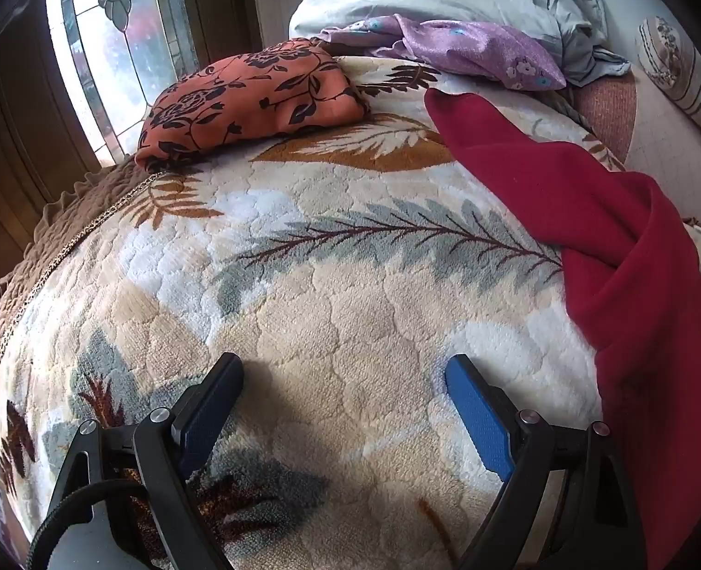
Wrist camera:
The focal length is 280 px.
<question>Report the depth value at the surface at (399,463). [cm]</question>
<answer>8.8 centimeters</answer>
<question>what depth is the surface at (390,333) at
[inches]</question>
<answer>4.7 inches</answer>
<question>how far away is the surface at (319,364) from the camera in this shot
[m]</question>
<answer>0.112 meters</answer>
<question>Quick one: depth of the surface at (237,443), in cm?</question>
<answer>9.0 centimeters</answer>
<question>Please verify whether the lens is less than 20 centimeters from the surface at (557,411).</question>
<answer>yes</answer>
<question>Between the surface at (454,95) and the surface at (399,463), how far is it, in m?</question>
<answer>0.344 meters</answer>
